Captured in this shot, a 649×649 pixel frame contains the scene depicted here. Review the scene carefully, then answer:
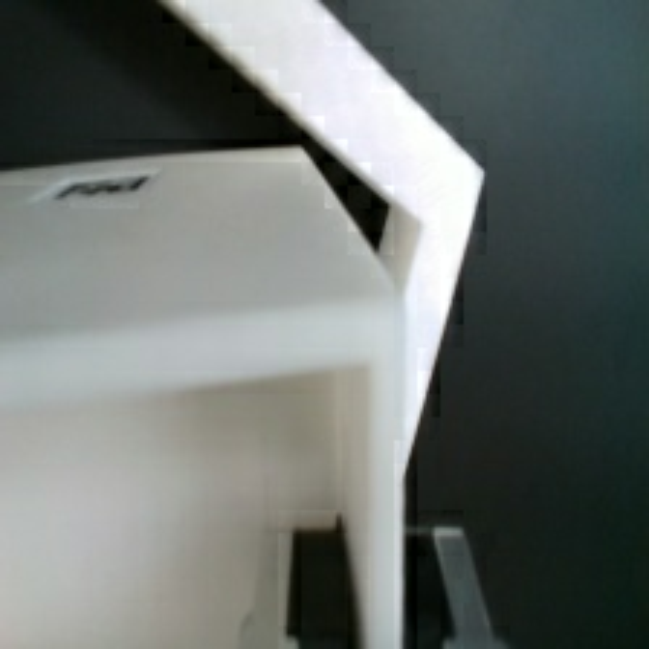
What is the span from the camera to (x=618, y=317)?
0.25 meters

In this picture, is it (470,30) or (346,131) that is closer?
(346,131)

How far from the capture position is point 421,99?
7.71 inches

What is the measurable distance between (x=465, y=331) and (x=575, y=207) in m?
0.07

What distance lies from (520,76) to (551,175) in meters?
0.03

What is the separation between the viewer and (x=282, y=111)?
18.0 cm

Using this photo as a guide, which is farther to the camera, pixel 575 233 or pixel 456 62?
pixel 575 233

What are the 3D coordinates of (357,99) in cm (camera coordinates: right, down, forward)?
(1.0, -4.2, 15.7)

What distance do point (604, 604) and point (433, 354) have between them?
179mm

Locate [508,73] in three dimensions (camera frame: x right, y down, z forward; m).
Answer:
(0.080, -0.062, 0.206)

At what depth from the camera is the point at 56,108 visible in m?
0.16

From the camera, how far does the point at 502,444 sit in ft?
0.78

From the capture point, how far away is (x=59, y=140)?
0.16 metres

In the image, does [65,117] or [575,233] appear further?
[575,233]

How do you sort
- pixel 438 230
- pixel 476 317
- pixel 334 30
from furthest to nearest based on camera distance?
pixel 476 317, pixel 438 230, pixel 334 30

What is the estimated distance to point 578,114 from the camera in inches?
8.67

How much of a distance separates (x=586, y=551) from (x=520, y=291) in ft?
0.35

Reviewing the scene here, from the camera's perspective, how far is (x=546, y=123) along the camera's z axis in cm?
21.6

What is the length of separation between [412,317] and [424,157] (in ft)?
0.11

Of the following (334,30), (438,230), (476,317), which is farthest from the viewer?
(476,317)

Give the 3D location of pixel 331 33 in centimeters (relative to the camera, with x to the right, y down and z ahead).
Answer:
(0.1, -5.3, 15.1)

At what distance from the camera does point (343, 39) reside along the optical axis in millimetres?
152

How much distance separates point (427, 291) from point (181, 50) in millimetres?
104
